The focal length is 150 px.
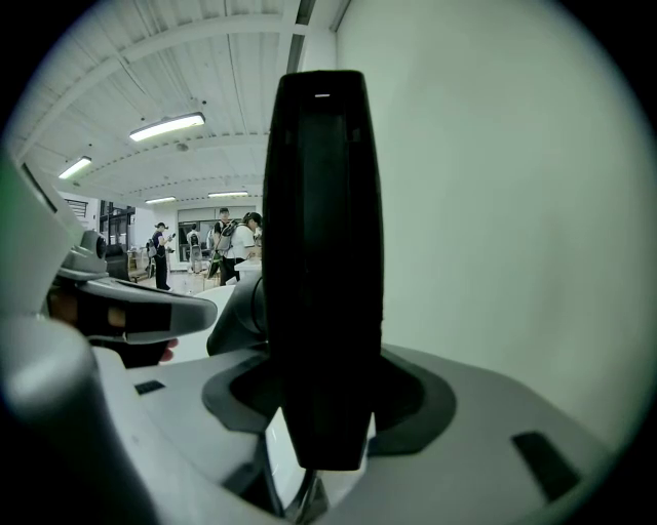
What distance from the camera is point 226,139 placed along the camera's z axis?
6.417 ft

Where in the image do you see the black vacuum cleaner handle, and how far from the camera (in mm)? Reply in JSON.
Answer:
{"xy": [322, 267], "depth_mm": 66}

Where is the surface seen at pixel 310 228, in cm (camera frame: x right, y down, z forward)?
(-0.8, -1.5, 6.4)

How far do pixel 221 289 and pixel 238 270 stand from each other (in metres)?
0.426

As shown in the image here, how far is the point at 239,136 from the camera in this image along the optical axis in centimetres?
200.3

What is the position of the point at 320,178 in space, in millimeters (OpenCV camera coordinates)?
(-3, -36, 61)

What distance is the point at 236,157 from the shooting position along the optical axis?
8.746 feet

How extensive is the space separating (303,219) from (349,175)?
28 mm

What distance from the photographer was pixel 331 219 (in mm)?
64

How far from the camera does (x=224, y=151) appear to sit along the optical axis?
234.4 cm

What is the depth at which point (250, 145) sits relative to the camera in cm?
212.3

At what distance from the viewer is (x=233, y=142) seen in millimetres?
2005

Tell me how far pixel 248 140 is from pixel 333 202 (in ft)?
10.507

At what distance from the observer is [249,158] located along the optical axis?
2.813 meters
